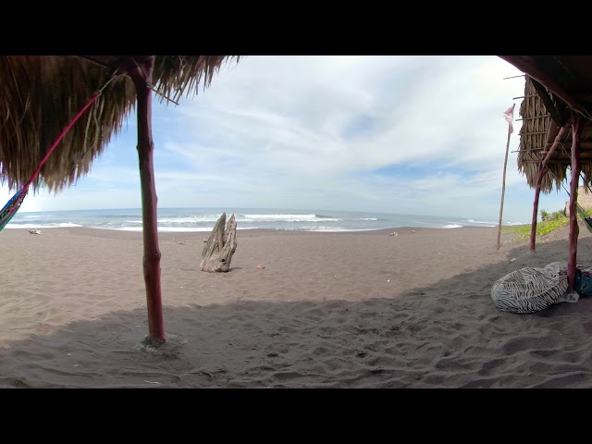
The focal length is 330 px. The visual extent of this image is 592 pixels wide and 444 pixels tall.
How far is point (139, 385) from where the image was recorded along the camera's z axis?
2.18 metres

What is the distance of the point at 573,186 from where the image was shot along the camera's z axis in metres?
3.72

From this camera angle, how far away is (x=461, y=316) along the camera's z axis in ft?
11.8

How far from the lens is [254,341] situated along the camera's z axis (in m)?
3.24

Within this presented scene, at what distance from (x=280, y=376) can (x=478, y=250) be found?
317 inches

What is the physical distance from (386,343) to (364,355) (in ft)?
1.24

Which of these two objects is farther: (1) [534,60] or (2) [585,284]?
(2) [585,284]

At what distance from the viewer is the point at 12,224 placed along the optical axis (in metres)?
19.0

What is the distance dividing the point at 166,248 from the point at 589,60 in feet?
30.7

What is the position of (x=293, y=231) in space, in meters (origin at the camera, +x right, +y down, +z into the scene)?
(-0.12, 0.49, 16.72)

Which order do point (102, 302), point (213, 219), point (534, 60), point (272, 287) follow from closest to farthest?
point (534, 60) < point (102, 302) < point (272, 287) < point (213, 219)

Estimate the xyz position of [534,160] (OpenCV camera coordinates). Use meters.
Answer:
(4.42, -1.14, 6.12)

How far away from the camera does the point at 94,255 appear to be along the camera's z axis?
7742 mm

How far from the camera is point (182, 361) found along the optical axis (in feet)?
8.82

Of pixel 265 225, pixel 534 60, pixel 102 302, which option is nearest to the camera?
pixel 534 60

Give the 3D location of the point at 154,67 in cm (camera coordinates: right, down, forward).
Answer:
(-127, -138, 295)

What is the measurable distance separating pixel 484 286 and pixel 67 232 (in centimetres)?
1496

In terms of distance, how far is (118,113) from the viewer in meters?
3.26

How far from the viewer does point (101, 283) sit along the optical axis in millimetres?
5145

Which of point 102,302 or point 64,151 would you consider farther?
point 102,302

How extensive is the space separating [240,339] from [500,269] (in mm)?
4726

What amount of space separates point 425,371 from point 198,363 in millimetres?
1780

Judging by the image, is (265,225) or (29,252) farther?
(265,225)
